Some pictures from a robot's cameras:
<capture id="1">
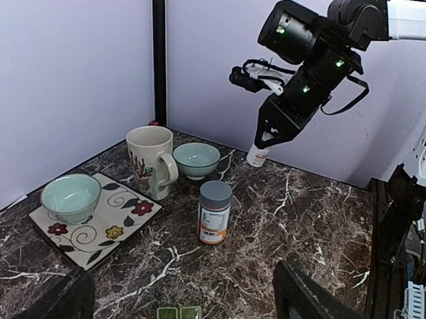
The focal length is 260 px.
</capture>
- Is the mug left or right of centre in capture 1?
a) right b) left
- b) left
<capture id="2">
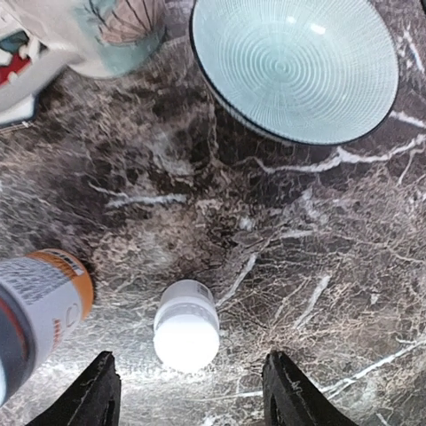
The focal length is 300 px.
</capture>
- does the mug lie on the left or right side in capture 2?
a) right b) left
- b) left
